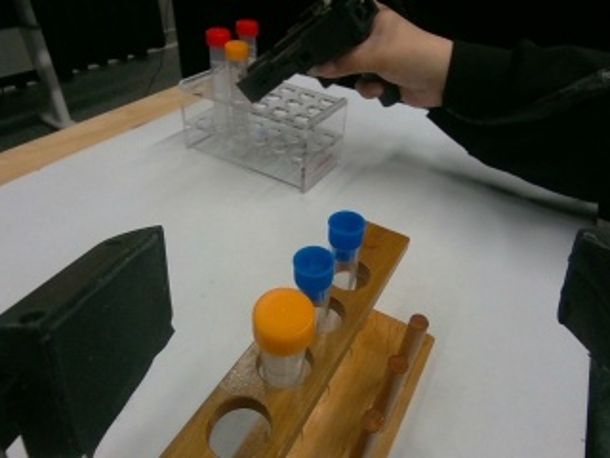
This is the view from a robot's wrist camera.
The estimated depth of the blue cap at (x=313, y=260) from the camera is 0.16 m.
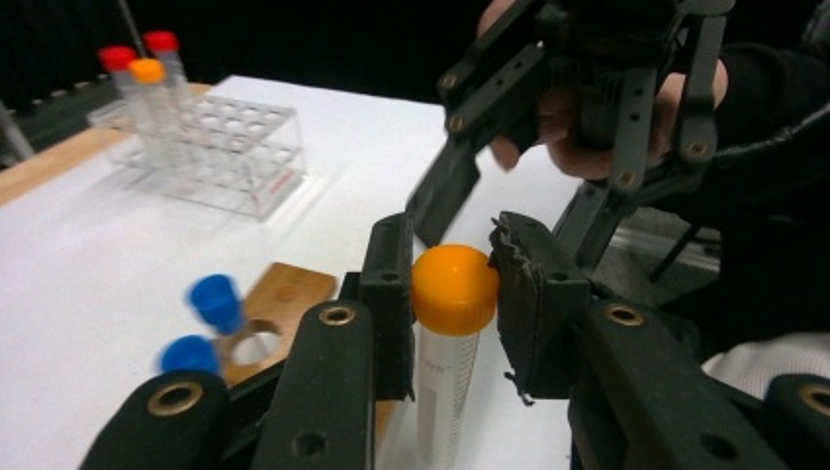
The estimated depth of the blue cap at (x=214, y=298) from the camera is 0.15 m.
